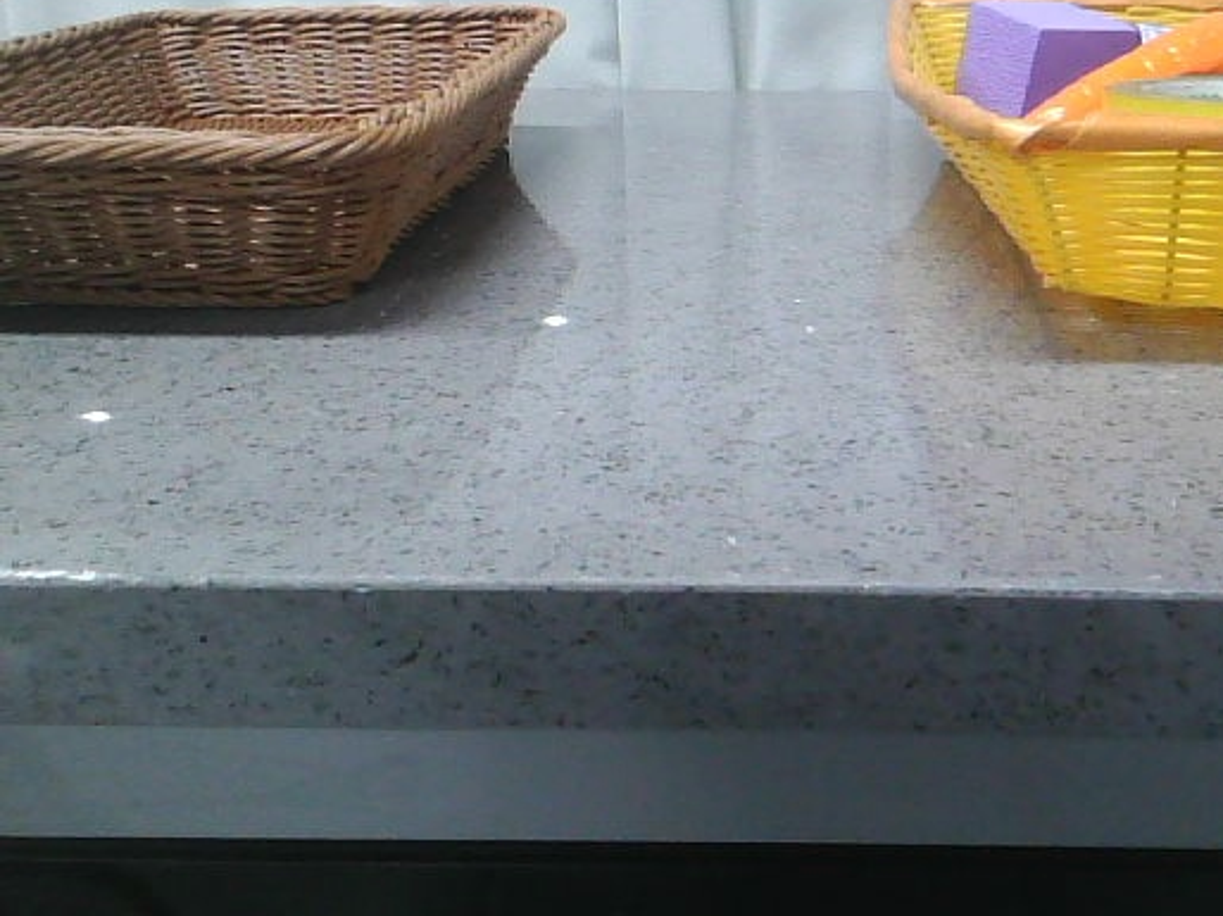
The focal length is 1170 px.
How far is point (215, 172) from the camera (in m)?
0.356
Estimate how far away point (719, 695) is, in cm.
26.2
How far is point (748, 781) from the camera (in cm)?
29.6
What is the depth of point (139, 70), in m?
0.628
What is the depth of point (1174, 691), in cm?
25.9
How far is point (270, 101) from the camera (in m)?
0.662
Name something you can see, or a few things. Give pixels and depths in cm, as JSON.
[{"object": "brown wicker basket", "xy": [229, 155], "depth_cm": 35.0}]
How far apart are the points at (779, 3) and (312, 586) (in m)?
0.653
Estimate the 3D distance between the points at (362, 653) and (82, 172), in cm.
19.2
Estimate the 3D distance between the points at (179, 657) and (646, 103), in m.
0.647
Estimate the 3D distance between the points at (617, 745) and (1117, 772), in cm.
12.5
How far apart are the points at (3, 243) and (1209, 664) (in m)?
0.387
